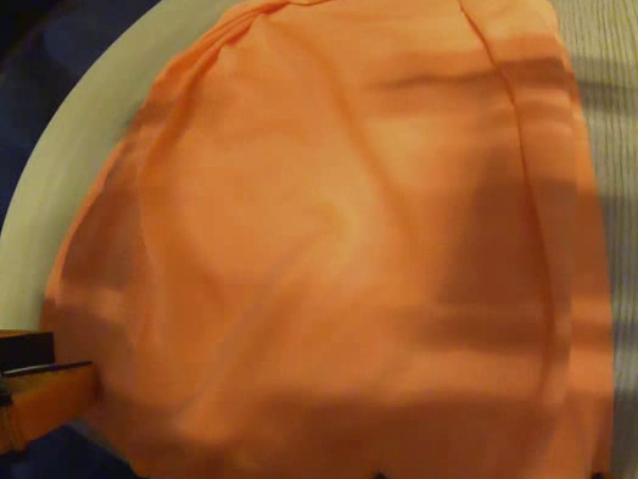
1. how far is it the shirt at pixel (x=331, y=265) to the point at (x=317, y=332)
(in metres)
about 0.032 m
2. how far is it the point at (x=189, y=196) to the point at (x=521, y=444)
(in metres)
about 0.213 m
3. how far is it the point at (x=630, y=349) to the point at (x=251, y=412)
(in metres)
about 0.169 m
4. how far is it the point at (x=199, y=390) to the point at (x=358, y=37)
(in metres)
about 0.226 m
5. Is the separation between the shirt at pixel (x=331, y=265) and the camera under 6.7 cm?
no
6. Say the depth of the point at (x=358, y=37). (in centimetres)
about 20.2 cm
